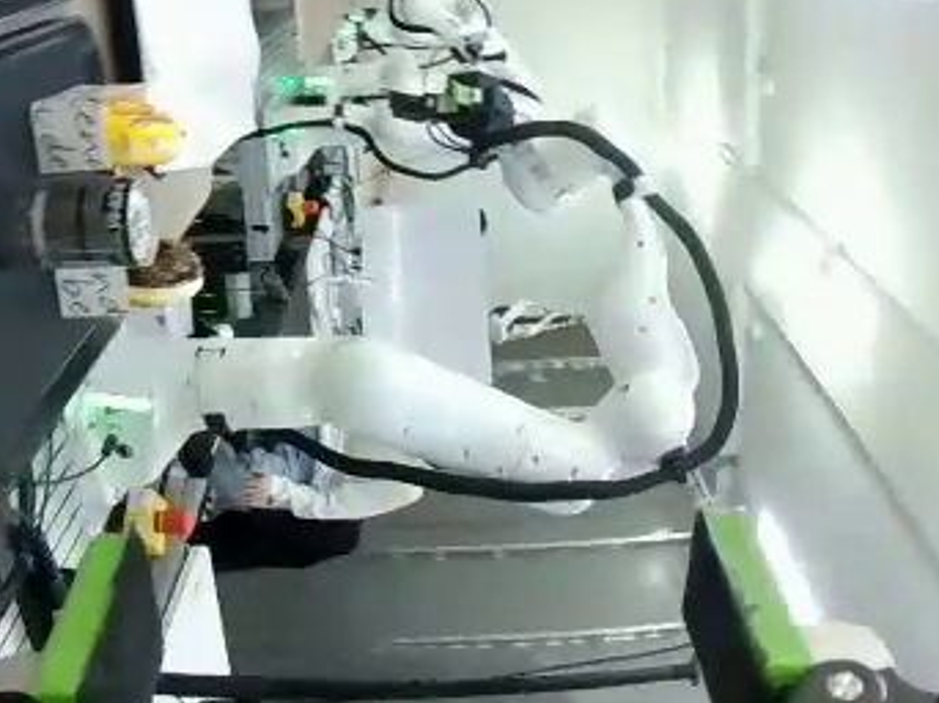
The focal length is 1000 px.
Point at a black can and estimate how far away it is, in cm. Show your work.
Position in the image: (59, 221)
Edges: (57, 177), (59, 265)
Size in pixels = sqrt((59 - 57)**2 + (265 - 177)**2) = 88 px
Real size ~ 4.9 cm
Depth = focal length * real size / size in pixels = 1000 * 4.9 / 88 = 55.7 cm
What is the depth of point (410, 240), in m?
3.171
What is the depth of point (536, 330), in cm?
377.8
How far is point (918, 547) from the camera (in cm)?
233.6
